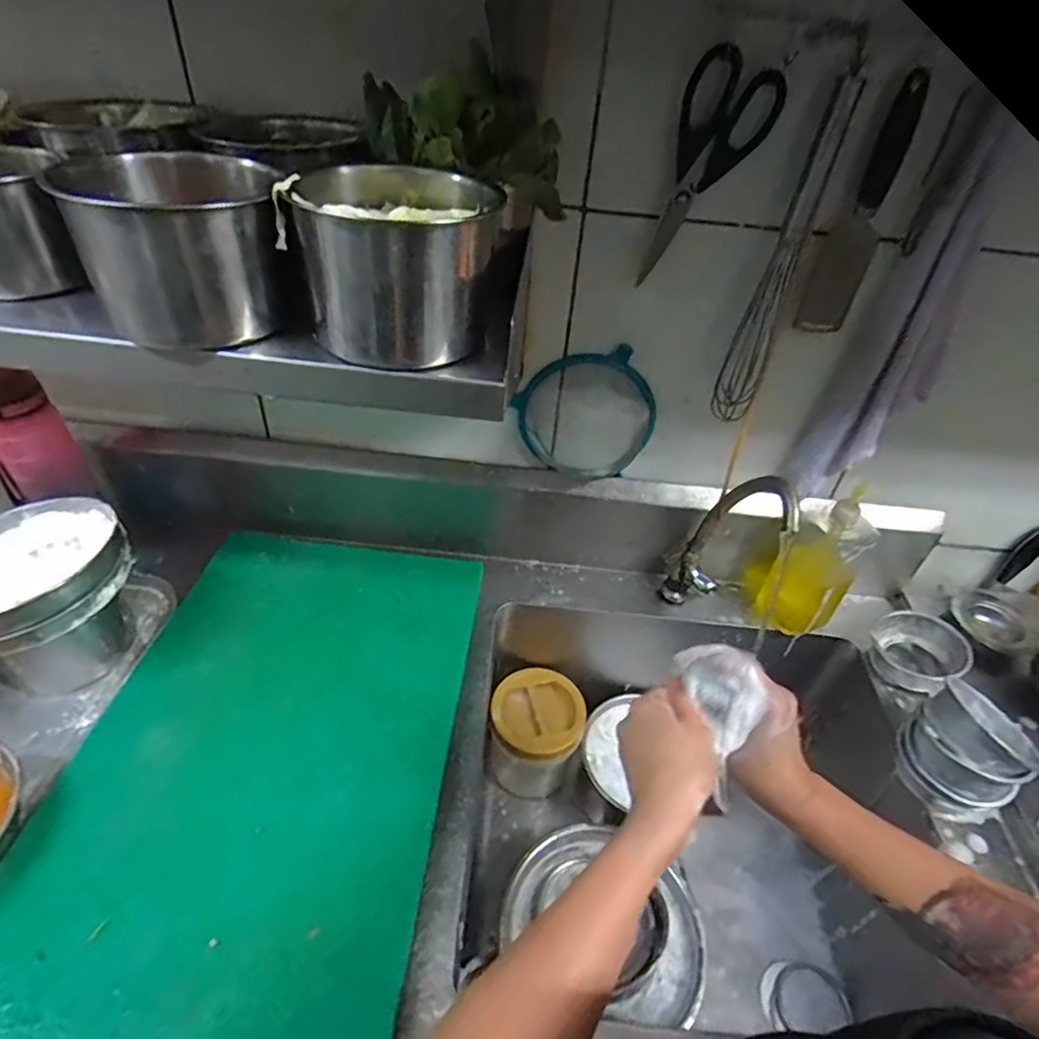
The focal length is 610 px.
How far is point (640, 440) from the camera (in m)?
0.758
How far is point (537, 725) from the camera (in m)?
0.870
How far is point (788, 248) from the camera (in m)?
0.611
